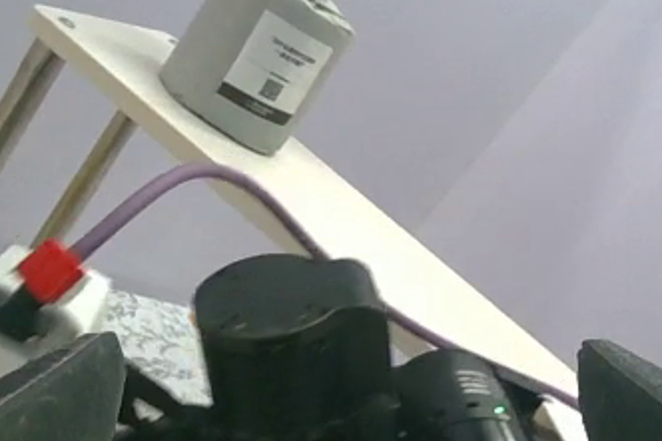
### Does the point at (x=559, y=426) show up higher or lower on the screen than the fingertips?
lower

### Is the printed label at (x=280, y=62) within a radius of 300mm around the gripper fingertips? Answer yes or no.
no

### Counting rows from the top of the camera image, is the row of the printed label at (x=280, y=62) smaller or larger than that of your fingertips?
smaller

